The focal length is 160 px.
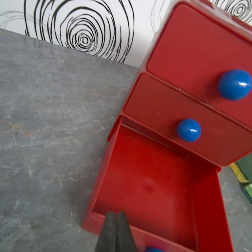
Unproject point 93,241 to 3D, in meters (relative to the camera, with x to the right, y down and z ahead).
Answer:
(-0.042, 0.138, 0.207)

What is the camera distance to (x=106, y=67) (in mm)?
478

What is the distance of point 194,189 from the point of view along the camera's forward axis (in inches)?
12.43

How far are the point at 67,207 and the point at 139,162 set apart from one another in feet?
0.476

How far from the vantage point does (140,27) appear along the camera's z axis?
521mm

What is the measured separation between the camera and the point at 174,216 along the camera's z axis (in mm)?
275

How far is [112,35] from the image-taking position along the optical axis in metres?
0.512

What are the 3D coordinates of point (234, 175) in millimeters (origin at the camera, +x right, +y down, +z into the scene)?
(256, 110, 412)

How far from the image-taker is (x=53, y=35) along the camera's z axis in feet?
1.530

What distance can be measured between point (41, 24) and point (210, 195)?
55.1 cm

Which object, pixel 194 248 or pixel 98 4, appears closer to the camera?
pixel 194 248

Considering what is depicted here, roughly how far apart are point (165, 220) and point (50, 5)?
53.3cm

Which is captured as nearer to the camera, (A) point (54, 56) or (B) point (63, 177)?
(B) point (63, 177)

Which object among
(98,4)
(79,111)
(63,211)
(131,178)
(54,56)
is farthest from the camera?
(98,4)

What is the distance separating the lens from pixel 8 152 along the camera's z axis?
0.225 meters

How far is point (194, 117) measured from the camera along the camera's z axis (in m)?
0.231

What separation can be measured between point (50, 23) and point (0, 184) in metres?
0.422

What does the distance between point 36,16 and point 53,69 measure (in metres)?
0.174

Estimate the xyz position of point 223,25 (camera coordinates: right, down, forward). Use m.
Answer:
(0.092, -0.090, 0.163)

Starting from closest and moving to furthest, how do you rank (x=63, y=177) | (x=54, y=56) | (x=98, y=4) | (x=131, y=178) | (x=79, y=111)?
(x=63, y=177) < (x=131, y=178) < (x=79, y=111) < (x=54, y=56) < (x=98, y=4)

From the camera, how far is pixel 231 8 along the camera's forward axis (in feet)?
1.803

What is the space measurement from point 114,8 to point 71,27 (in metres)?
0.135

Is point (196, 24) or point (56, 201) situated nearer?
point (196, 24)
